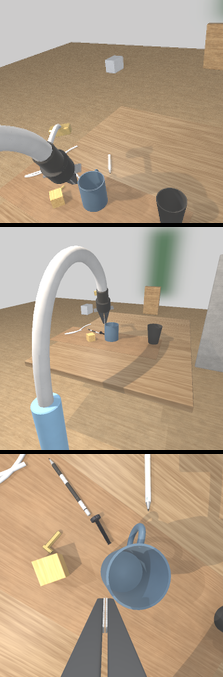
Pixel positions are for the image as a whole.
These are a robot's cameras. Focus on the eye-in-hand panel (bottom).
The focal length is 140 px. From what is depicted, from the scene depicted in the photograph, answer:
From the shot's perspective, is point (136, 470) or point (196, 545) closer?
point (136, 470)

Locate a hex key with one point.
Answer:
[51,542]

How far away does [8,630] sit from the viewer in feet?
0.79

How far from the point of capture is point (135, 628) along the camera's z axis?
0.898 feet

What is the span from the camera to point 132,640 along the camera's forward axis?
0.27m

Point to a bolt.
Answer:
(100,527)

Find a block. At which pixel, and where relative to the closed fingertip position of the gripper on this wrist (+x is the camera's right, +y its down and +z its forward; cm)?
[50, 569], offset (-8.8, -3.3, 5.8)

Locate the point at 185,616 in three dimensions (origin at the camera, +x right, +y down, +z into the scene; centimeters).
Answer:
(15.2, 10.5, 28.9)

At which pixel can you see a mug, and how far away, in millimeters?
(136, 573), 267 millimeters

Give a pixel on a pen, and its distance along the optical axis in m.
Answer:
[69, 488], 0.242 m

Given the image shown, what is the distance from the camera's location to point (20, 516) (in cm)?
23.7

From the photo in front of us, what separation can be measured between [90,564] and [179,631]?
22.7 cm

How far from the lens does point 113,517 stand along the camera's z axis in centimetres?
26.2

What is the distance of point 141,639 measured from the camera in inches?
10.88

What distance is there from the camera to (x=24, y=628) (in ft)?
0.80

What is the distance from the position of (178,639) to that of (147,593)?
0.510ft

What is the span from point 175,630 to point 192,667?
0.09 metres

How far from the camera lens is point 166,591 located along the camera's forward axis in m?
0.18

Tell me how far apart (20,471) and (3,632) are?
28.7 centimetres

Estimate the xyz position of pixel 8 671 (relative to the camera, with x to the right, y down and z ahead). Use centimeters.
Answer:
(-18.7, 19.2, 24.1)
